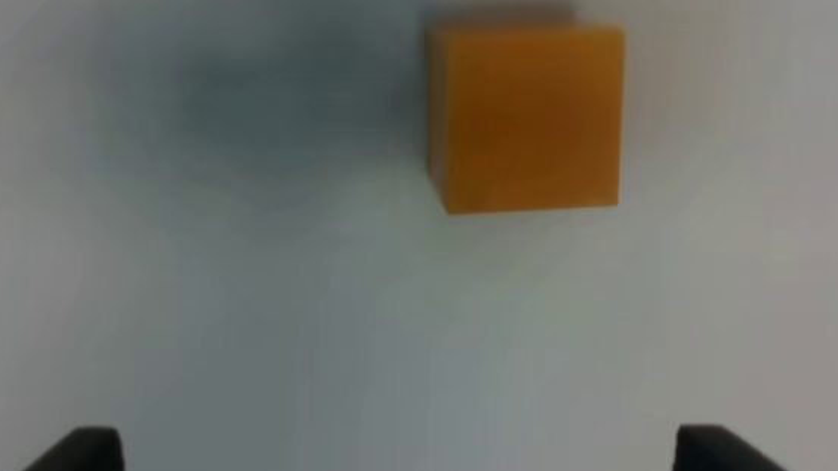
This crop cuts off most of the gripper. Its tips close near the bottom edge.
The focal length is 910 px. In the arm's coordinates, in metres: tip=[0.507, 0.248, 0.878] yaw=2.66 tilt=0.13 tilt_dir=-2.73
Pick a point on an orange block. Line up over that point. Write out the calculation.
Orange block: pixel (524, 95)
Going straight down, the gripper lands at: (353, 186)
Gap right in the picture ≈ 0.039 m
Gap up in the picture ≈ 0.032 m
Picture right, in the arm's axes = (cos(yaw), sin(yaw)) = (cos(2.66), sin(2.66)) = (-0.886, 0.463)
Picture up, in the arm's axes = (-sin(yaw), cos(yaw)) = (-0.463, -0.886)
Move = gap right × picture right + gap up × picture up = 0.039 × (-0.886, 0.463) + 0.032 × (-0.463, -0.886) = (-0.049, -0.010) m
Target = tip + move = (0.507, 0.248) + (-0.049, -0.010) = (0.458, 0.238) m
Length of the move = √((-0.049)² + (-0.010)²) = 0.050 m
Lined up before the move (within 0.02 m)? 0.050 ≥ 0.02, so no
